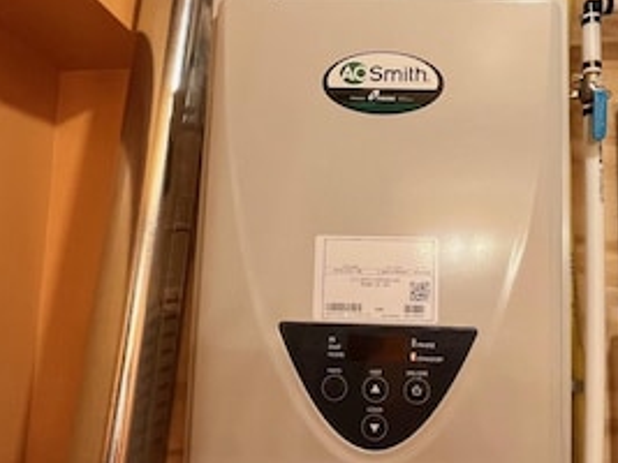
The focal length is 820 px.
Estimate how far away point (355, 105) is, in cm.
80.8
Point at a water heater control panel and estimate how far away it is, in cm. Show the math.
Position in the image: (376, 376)
Edges: (297, 373), (454, 376)
Size in pixels = √((454 − 297)² + (376 − 373)²) = 157 px
True size ≈ 14.7 cm
Depth = focal length × true size / size in pixels = 820 × 14.7 / 157 = 76.8 cm
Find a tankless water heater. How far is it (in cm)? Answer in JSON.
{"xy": [385, 272], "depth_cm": 77.9}
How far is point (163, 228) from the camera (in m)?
0.953
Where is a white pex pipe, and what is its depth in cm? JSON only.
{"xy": [591, 380], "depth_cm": 95.7}
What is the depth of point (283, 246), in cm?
79.1
